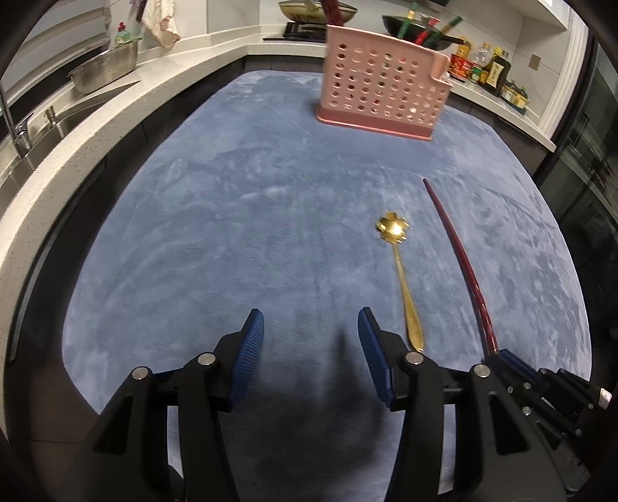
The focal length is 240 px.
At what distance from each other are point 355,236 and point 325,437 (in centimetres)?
15.6

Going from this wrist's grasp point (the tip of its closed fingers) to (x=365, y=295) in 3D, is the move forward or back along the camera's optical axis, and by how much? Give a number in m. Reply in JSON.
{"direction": "forward", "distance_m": 0.040}

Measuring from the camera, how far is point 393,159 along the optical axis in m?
0.270

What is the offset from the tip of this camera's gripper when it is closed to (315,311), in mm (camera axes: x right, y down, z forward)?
(4, 7, 32)

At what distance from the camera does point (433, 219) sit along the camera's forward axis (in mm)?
220

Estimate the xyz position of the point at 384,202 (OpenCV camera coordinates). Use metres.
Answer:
(0.074, -0.048, 0.225)

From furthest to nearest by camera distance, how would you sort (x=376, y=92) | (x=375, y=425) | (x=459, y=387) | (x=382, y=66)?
(x=376, y=92), (x=382, y=66), (x=375, y=425), (x=459, y=387)

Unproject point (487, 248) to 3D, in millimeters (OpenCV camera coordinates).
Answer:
(195, -2, 207)

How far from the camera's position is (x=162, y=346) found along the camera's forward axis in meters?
0.136

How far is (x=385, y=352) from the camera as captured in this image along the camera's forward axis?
0.082m

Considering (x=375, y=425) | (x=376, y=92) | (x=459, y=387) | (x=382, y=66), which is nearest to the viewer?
(x=459, y=387)

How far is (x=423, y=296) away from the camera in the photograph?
6.82 inches

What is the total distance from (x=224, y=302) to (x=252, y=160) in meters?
0.162

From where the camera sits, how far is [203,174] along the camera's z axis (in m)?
0.230

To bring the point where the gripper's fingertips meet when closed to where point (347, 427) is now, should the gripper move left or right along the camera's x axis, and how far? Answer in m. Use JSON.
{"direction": "right", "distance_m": 0.024}

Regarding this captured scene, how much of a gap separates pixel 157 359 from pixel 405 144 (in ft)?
1.231

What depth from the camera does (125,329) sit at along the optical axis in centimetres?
13.7

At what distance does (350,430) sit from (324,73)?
0.373 meters

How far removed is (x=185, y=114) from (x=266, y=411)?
527 mm

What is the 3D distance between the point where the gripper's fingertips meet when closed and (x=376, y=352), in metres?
0.052

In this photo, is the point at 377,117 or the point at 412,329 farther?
the point at 377,117

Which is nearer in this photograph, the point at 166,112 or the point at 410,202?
the point at 410,202

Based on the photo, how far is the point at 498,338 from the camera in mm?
153

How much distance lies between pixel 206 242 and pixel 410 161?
10.10 inches

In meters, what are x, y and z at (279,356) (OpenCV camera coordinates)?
(-0.019, 0.069, 0.143)

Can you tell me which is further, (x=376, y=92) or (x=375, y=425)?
(x=376, y=92)

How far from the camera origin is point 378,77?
0.235 m
